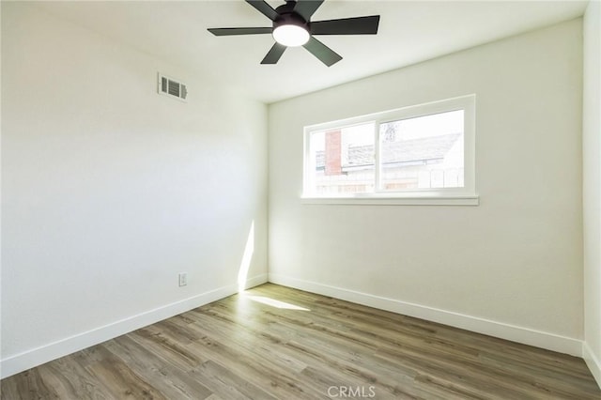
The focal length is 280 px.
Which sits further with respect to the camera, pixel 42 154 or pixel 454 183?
pixel 454 183

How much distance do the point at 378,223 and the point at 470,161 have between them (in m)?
1.01

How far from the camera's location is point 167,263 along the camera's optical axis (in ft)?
9.01

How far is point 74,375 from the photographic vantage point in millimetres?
1856

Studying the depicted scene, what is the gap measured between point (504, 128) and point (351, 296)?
85.2 inches

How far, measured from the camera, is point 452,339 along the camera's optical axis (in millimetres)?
2311

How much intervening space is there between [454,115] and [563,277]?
1.55 metres

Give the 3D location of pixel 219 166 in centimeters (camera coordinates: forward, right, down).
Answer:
(324, -93, -38)

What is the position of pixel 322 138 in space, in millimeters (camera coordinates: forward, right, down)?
(3561, 278, -774)

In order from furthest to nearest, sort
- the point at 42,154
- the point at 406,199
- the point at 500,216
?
the point at 406,199, the point at 500,216, the point at 42,154

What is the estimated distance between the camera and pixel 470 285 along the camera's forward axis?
2473 mm

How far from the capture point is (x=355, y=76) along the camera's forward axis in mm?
3029

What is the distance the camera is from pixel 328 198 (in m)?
3.34

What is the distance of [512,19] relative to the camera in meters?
2.07

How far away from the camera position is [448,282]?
8.46ft

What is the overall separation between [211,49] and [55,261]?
2.07 meters

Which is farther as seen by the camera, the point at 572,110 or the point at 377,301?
the point at 377,301

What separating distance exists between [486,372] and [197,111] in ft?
10.9

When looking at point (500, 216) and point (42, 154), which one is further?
point (500, 216)

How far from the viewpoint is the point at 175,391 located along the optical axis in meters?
1.70

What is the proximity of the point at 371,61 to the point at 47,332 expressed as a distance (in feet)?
11.2

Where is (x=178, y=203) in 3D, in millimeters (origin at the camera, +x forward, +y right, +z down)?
(2828, -1215, 33)

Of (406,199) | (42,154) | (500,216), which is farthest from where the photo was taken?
(406,199)
